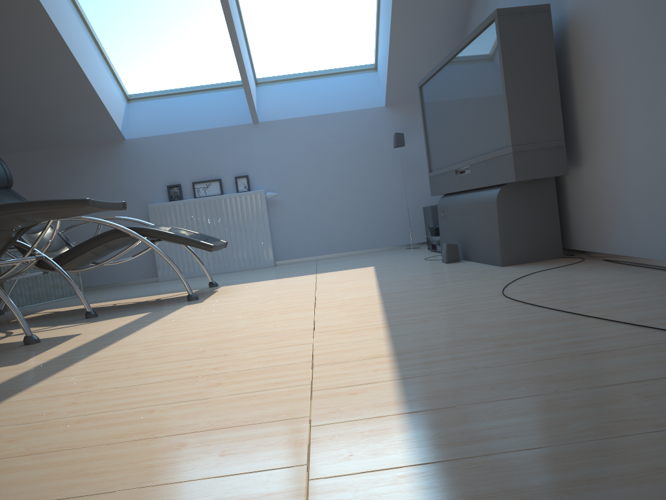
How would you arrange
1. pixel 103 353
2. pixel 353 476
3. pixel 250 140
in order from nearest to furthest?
pixel 353 476 → pixel 103 353 → pixel 250 140

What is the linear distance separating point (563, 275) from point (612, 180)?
60cm

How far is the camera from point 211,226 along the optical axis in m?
5.92

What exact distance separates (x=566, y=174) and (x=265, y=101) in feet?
12.1

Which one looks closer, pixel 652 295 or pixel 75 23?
pixel 652 295

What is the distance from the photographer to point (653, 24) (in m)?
2.47

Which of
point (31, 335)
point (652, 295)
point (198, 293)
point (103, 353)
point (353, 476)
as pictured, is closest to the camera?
point (353, 476)

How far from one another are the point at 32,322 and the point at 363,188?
342 centimetres

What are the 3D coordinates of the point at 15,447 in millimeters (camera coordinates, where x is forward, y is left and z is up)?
(1331, 732, -456)

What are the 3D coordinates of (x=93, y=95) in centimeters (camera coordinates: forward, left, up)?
(534, 222, 143)

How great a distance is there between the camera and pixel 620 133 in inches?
112

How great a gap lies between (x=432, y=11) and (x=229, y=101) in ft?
7.68

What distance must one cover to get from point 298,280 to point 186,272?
2123mm

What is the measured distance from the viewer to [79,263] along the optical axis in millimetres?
4062

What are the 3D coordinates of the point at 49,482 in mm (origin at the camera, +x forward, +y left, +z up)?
(1105, 544, -444)

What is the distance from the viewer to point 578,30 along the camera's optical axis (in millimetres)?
3124

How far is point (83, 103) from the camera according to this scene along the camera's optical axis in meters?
5.41

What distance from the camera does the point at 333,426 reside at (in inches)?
47.2

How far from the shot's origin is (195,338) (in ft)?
7.94

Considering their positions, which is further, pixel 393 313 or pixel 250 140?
pixel 250 140

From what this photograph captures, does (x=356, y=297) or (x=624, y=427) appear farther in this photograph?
(x=356, y=297)

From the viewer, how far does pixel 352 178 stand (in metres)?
6.05

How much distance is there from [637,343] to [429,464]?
844 millimetres
